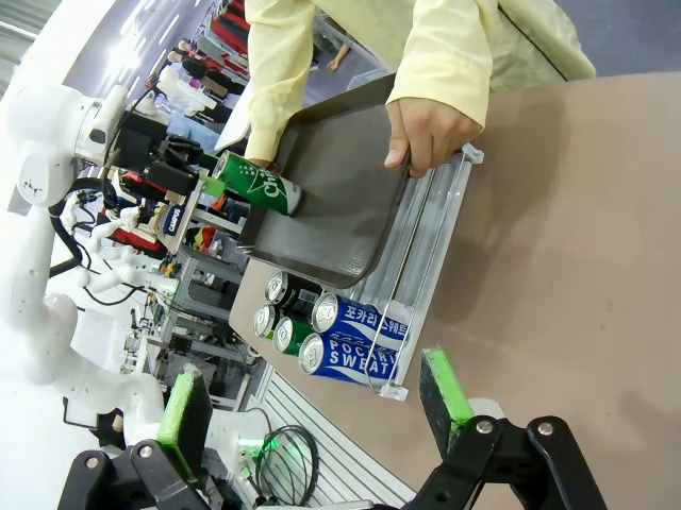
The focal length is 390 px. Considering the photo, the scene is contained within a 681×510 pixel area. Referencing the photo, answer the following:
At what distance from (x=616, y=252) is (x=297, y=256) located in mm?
429

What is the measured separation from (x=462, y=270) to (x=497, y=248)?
59 mm

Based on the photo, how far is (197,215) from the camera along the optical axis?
2364 mm

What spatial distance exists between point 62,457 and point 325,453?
2.38 meters

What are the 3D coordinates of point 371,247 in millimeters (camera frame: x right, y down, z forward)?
(35, -18, 436)

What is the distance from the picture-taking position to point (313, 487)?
0.79 metres

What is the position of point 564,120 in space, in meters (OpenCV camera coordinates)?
(0.301, -0.192, 0.438)

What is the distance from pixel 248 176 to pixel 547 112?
434 millimetres

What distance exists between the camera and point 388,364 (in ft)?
1.68

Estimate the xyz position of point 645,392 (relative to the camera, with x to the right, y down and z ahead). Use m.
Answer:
(0.288, 0.122, 0.270)

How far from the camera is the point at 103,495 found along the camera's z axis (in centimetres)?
7.2

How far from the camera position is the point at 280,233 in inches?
25.21

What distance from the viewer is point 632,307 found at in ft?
1.02

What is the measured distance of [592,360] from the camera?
328 mm

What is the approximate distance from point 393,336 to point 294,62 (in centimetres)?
51.6

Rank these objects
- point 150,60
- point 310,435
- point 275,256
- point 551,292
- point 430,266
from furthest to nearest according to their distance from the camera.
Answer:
point 150,60 → point 310,435 → point 275,256 → point 430,266 → point 551,292

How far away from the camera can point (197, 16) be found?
4.04m

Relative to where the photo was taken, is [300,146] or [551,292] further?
[300,146]

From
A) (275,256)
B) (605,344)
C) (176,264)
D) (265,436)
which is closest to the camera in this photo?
(605,344)

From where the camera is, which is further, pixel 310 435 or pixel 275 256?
pixel 310 435

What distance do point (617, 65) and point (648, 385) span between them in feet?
5.48

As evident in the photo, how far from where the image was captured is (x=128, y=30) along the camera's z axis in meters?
3.52

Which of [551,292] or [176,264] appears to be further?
[176,264]
